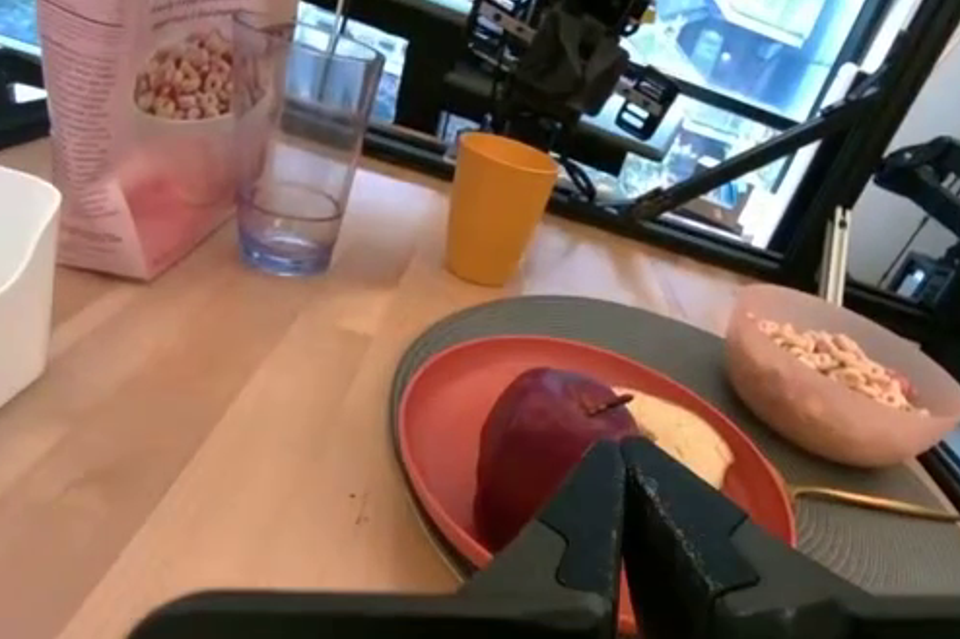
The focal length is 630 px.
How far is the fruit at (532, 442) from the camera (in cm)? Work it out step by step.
Physical span ≈ 6.7 cm
Opposite edges: (476, 490), (603, 384)
Span in the image = √((603 − 476)² + (490 − 384)²) = 165 px
Depth = focal length × physical span ÷ span in the image = 630 × 6.7 ÷ 165 = 25.6 cm
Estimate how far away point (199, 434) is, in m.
0.28
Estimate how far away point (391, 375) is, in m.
0.36
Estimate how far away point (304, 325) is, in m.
0.38
